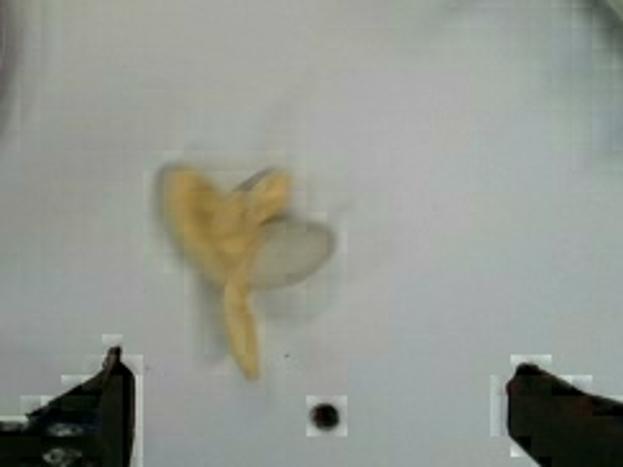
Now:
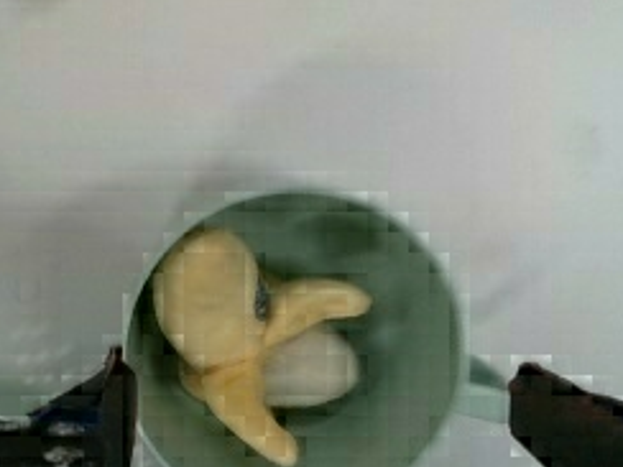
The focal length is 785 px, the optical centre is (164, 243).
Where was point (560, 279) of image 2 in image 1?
out of view
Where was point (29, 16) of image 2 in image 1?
out of view
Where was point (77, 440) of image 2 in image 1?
on the gripper
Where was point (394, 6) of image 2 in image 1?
out of view
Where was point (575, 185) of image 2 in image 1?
out of view
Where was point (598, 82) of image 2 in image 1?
out of view
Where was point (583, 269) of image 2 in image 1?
out of view
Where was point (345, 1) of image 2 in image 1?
out of view
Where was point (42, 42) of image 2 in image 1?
out of view
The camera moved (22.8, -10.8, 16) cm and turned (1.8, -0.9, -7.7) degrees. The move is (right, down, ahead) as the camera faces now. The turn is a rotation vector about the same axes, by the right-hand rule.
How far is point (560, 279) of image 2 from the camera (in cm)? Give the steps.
Same point in image 1: out of view, so can't triangulate
Depth ~ 34.6 cm
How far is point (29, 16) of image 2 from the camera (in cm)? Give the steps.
Same point in image 1: out of view, so can't triangulate
Depth ~ 35.4 cm
